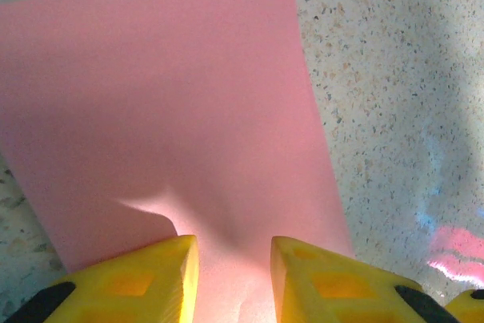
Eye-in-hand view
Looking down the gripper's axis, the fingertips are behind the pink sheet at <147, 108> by 1.2 cm.
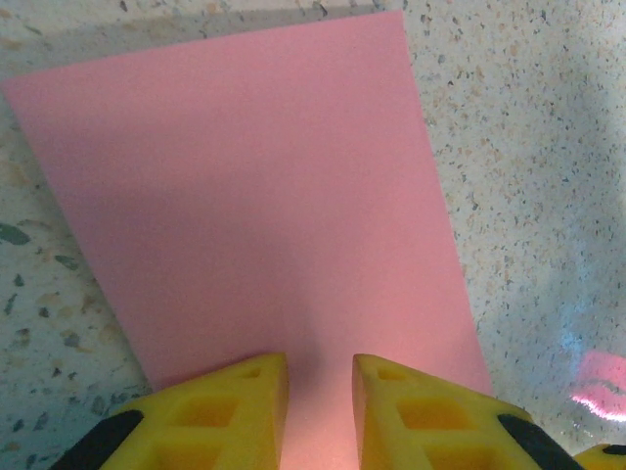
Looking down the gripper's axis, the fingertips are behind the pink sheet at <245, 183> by 1.5 cm.
